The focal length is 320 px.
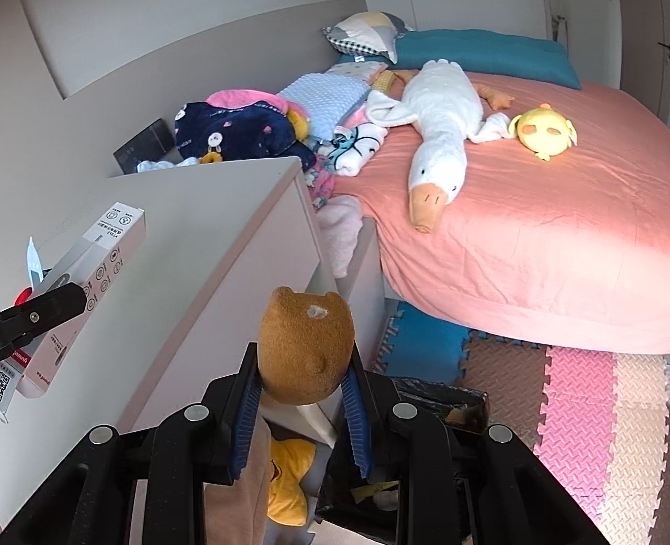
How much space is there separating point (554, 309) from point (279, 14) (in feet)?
4.796

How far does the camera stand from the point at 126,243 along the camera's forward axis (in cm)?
18.2

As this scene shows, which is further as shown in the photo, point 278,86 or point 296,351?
point 278,86

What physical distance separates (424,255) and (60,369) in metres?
0.758

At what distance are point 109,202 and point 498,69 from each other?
178.6 centimetres

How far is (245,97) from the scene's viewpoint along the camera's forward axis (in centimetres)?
67.3

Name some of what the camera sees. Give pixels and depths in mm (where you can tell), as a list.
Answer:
- pink bed (537, 213): 637 mm
- black-lined trash bin (354, 511)
- brown bear-shaped sponge (304, 344): 99 mm
- goose plush (443, 129): 761 mm

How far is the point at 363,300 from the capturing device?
761 mm

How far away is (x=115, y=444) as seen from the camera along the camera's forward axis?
56 mm

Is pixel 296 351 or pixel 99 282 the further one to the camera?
pixel 99 282

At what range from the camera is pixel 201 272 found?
10.93 inches

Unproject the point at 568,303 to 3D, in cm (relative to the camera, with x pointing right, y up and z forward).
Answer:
(63.4, -8.1, 69.5)

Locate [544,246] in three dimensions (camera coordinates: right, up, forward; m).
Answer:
(0.495, 0.059, 0.638)

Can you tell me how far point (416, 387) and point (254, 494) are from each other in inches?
16.63

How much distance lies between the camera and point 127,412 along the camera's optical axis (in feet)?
0.630

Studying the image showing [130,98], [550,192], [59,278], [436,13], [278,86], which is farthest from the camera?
[436,13]

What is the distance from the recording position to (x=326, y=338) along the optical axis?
0.332ft

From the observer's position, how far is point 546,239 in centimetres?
62.8
